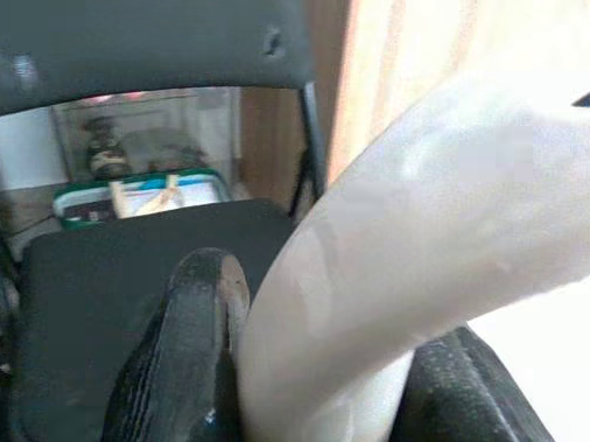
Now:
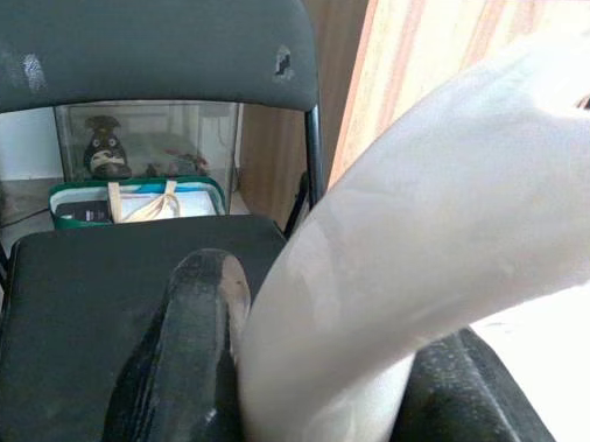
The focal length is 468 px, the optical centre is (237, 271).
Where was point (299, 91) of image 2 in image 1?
[291, 69]
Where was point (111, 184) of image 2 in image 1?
[114, 183]
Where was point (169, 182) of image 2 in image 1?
[171, 176]
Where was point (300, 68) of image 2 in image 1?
[290, 46]
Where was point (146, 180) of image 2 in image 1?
[148, 176]
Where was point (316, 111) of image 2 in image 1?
[310, 88]
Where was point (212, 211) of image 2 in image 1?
[216, 199]
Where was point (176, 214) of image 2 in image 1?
[180, 205]
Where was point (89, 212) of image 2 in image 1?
[94, 212]
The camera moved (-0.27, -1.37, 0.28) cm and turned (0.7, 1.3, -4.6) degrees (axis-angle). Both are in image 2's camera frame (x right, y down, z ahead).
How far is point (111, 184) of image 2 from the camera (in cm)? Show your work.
Match in image 1: (114, 183)
Lens distortion: small
Without the rotation = (114, 183) rotated by (-0.7, -1.3, 4.6) degrees = (110, 178)
Disparity in y = 178 - 184 = -6 px, too small to triangulate
Depth ~ 104.2 cm
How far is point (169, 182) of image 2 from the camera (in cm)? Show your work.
Match in image 1: (171, 176)
Lens distortion: small
Without the rotation = (171, 176) rotated by (-0.7, -1.3, 4.6) degrees = (168, 176)
Disparity in y = 176 - 182 = -6 px, too small to triangulate
Depth ~ 106.8 cm
